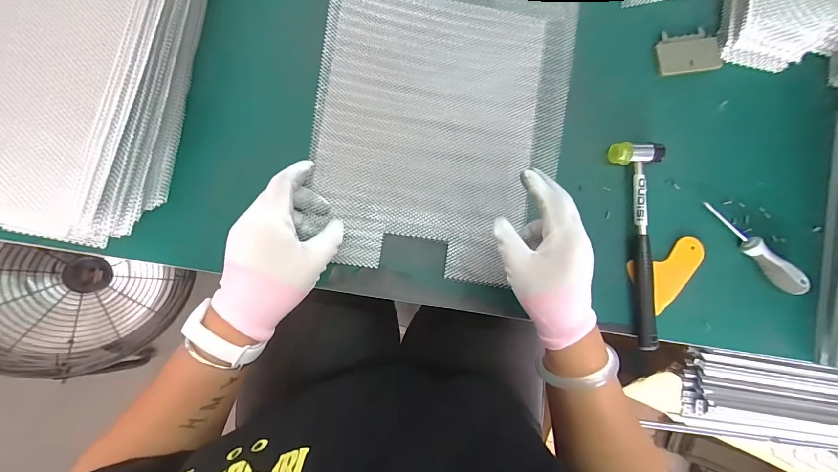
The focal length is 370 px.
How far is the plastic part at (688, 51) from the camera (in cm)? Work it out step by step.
Edge pixels: (655, 55), (719, 47)
True span ≈ 8.3 cm
Apparent span = sqrt((719 - 655)^2 + (55 - 47)^2) = 64 px
Depth = focal length * true span / apparent span = 370 * 8.3 / 64 = 48.0 cm
